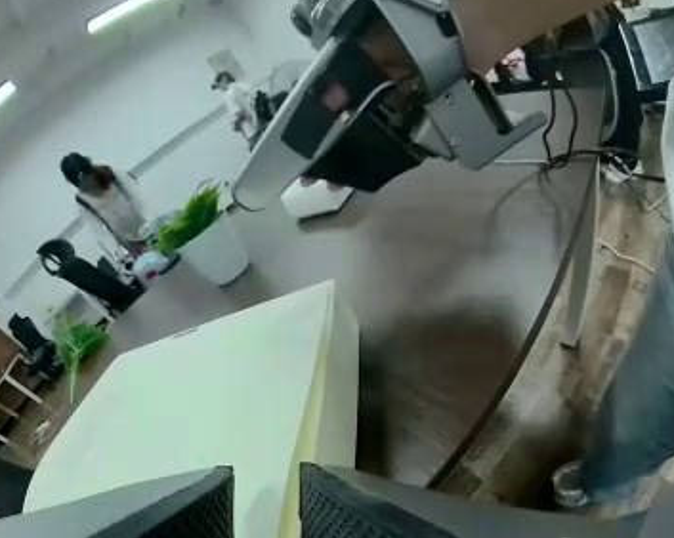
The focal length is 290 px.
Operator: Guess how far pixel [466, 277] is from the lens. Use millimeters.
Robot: Somewhere near 262 millimeters.
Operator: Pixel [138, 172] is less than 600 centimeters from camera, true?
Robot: yes
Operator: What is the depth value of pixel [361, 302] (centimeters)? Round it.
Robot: 29 centimeters or so.
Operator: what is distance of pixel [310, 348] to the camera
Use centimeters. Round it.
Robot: Roughly 18 centimeters from the viewpoint.
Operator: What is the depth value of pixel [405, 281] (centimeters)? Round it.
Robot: About 29 centimeters.
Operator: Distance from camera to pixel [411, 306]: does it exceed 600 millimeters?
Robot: no
